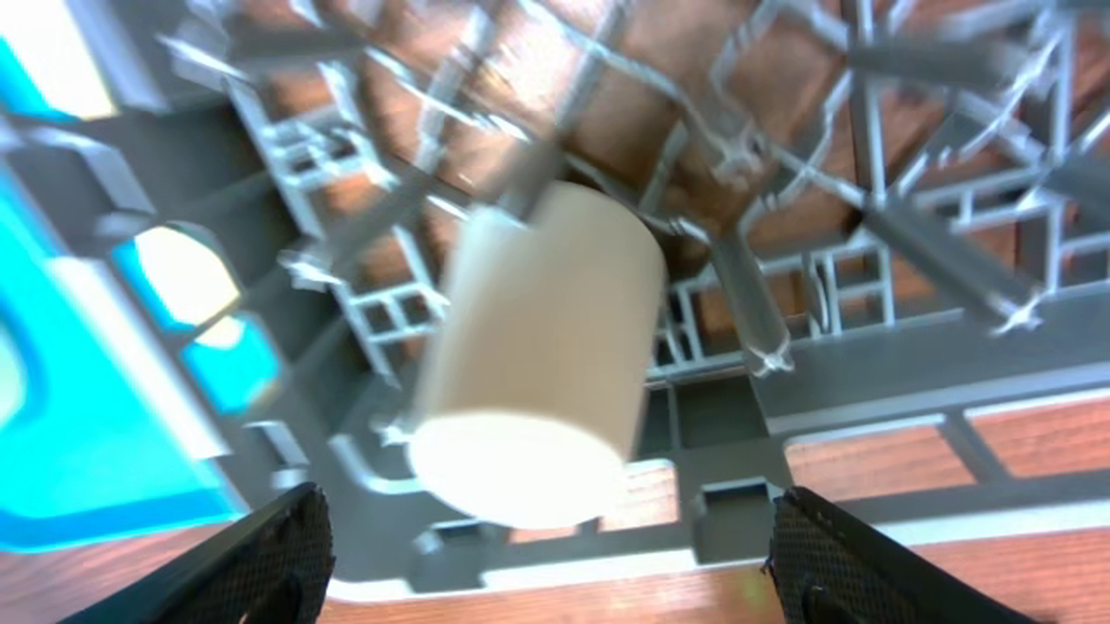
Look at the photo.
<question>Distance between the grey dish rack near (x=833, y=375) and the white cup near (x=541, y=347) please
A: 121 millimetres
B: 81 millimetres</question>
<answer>A: 121 millimetres</answer>
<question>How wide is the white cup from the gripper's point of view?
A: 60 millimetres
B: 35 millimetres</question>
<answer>A: 60 millimetres</answer>
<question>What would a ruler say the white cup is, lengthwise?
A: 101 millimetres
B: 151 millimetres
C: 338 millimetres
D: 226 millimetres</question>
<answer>A: 101 millimetres</answer>
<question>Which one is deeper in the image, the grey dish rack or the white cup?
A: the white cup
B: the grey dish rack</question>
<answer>B: the grey dish rack</answer>
